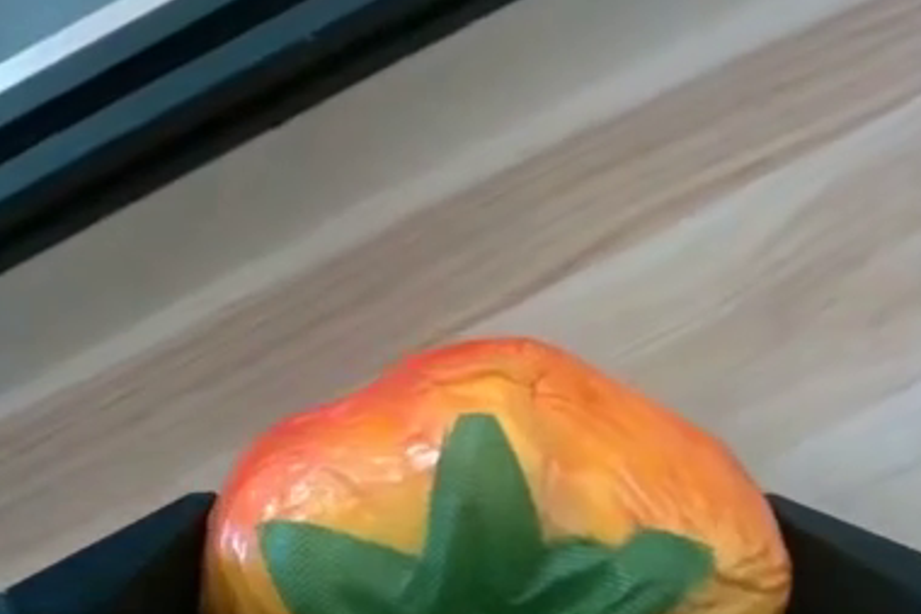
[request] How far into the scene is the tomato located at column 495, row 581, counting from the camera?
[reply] 7.5 cm.
